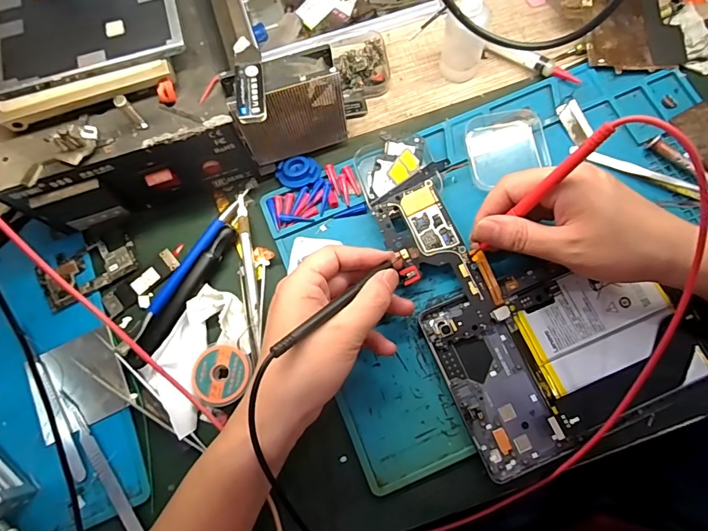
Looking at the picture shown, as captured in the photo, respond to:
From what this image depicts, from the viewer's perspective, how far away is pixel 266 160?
0.37 meters

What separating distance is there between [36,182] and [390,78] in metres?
0.29

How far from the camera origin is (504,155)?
364 millimetres

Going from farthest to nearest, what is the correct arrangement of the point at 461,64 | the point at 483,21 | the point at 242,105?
the point at 461,64, the point at 483,21, the point at 242,105

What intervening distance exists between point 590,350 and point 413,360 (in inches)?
5.05

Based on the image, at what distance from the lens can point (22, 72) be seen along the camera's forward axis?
0.977 ft

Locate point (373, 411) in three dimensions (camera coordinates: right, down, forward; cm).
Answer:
(1.5, 10.7, 32.3)

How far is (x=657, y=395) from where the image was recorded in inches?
11.61

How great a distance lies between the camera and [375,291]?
0.951ft

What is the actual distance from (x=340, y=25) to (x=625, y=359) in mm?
378

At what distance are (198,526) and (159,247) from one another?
0.22 metres

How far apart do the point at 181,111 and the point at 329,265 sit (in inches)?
5.72

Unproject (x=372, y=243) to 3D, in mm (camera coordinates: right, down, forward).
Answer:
(16, -17, 356)

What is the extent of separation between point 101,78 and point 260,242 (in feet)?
0.50

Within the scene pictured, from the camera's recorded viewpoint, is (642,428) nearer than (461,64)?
Yes

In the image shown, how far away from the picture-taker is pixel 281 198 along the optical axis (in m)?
0.37

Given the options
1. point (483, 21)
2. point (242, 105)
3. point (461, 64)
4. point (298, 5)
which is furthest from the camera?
point (298, 5)

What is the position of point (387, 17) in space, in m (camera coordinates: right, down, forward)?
(0.033, -0.235, 0.419)

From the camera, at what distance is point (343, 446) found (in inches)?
12.62

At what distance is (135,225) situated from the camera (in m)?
0.38

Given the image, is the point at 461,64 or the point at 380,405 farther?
the point at 461,64

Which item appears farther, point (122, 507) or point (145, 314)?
point (145, 314)

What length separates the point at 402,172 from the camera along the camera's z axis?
13.92 inches
